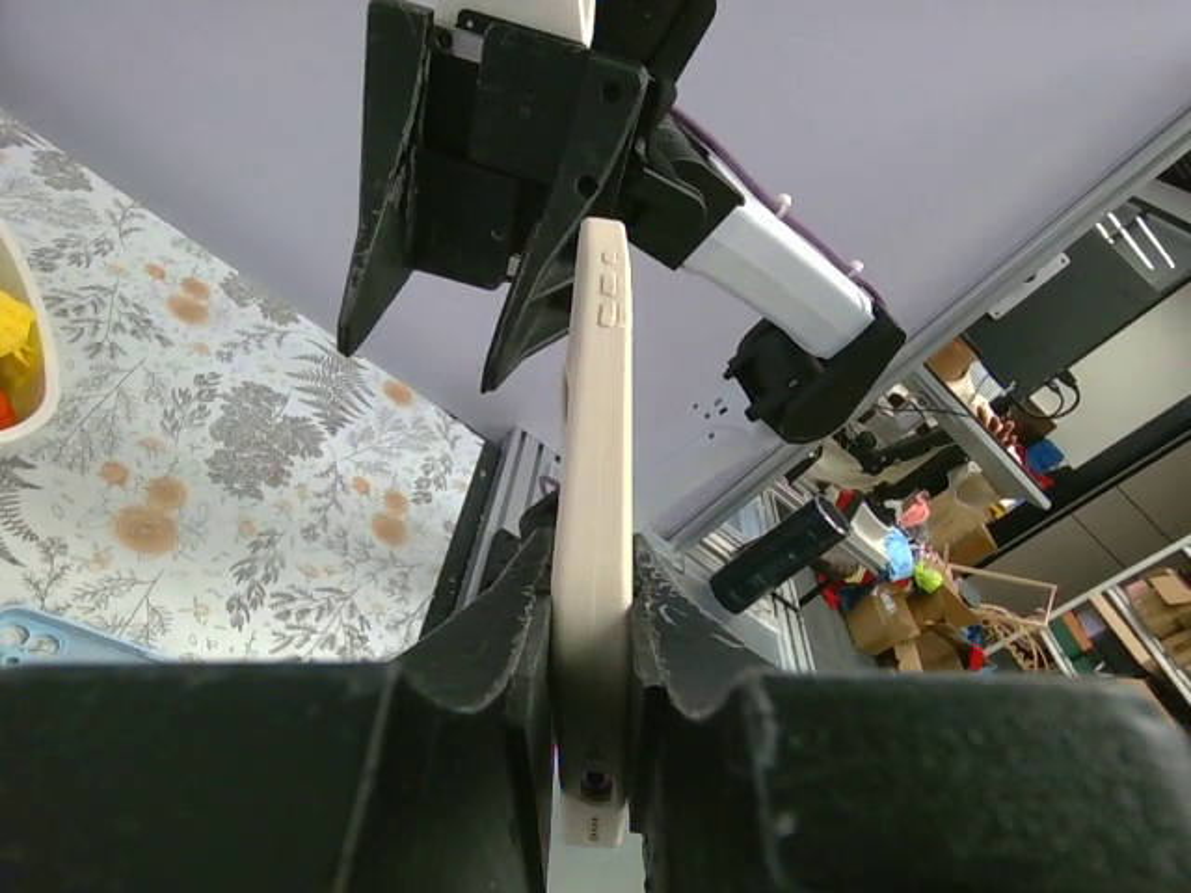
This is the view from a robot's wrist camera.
Question: How wide is the cream phone case at (592, 540), for grasping purposes? (in m) Leave out the unit.
Answer: 0.01

Question: which one closer to camera, the light blue case at (34, 637) or the cream phone case at (592, 540)?
Answer: cream phone case

